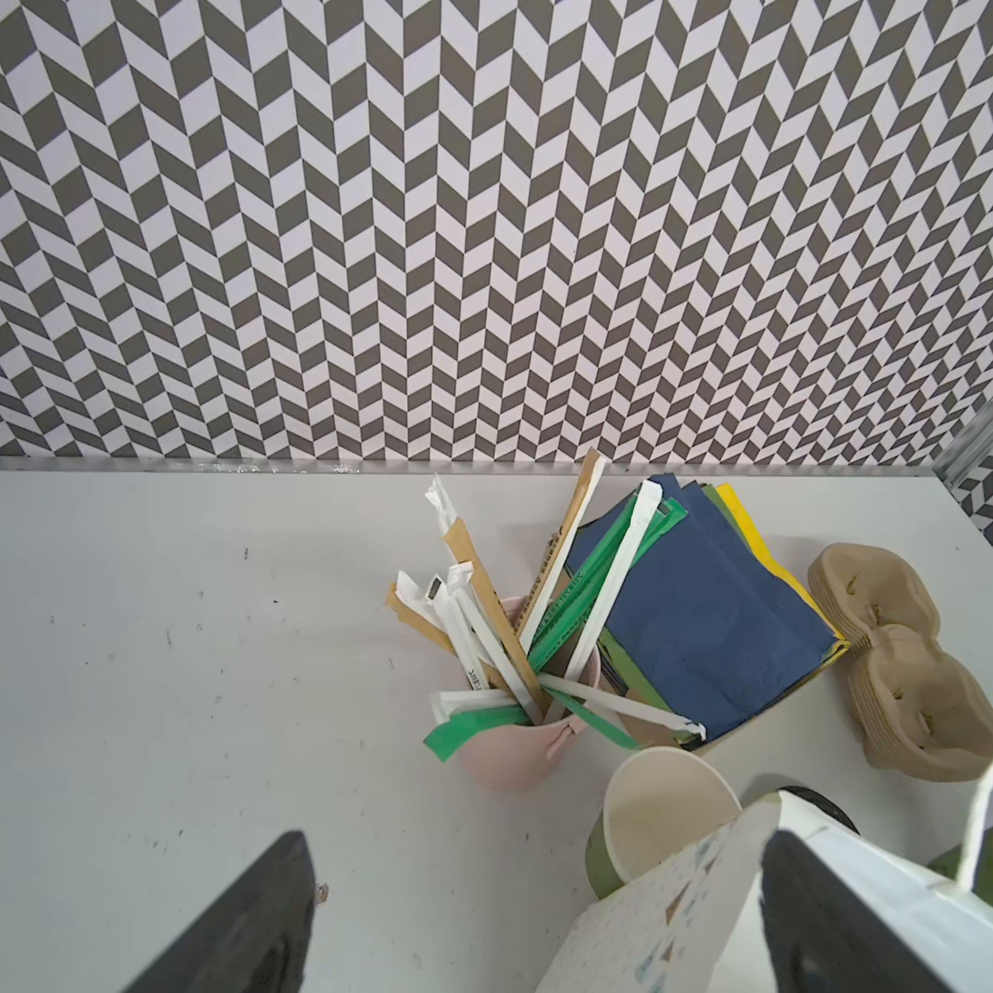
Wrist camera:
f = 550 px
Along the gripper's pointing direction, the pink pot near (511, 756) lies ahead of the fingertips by 0.21 m.
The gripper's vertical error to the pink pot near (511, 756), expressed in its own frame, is 0.21 m down.
